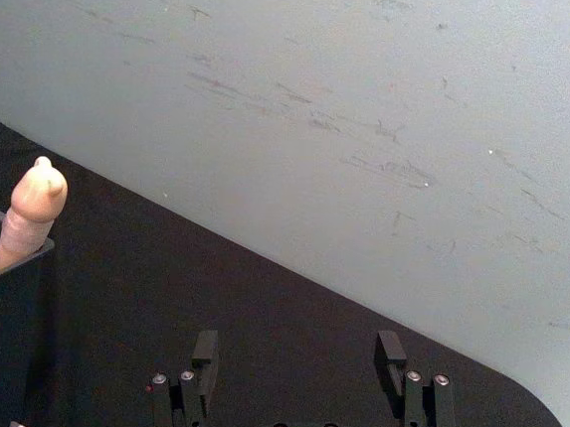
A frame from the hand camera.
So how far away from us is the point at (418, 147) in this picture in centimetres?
37.5

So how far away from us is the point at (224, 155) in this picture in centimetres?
43.4

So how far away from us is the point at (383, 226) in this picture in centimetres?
41.0

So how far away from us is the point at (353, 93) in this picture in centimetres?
37.6

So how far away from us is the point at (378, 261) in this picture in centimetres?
42.4

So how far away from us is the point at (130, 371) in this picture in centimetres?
27.2

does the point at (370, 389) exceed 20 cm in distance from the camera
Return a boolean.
true

